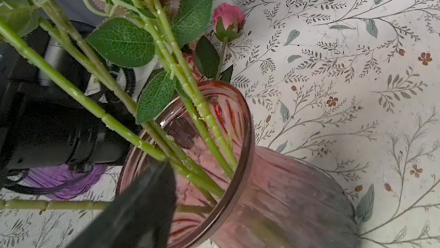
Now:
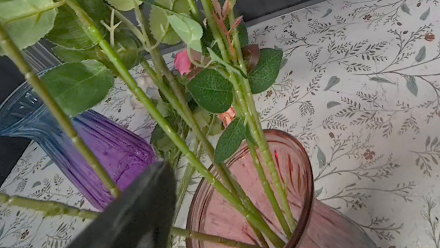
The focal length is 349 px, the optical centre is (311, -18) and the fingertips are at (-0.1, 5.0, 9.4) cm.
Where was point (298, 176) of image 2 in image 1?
[239, 124]
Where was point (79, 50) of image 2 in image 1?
out of view
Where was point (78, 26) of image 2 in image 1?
out of view
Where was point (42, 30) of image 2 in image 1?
out of view
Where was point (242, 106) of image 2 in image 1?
[166, 57]
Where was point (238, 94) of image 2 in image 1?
[160, 44]
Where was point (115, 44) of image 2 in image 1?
out of view
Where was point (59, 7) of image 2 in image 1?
out of view
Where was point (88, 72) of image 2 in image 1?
out of view
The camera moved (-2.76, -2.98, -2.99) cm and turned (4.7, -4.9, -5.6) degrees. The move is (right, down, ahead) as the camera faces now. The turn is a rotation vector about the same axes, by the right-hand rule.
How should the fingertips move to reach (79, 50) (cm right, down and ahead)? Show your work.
Same point in image 1: out of view, so can't triangulate
Estimated depth: about 22.5 cm
Right of the camera: about -15.0 cm
Down from the camera: about 4.1 cm
Offset = (right, down, depth) - fingertips = (-15.0, 4.1, 22.5) - (-0.1, 5.0, 9.4) = (-14.9, -0.9, 13.1) cm
Would closing now pinch that exact spot? no
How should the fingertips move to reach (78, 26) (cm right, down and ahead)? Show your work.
Same point in image 1: out of view, so can't triangulate
Estimated depth: about 23.2 cm
Right of the camera: about -15.5 cm
Down from the camera: about 2.7 cm
Offset = (right, down, depth) - fingertips = (-15.5, 2.7, 23.2) - (-0.1, 5.0, 9.4) = (-15.4, -2.3, 13.8) cm
Would closing now pinch that exact spot? no
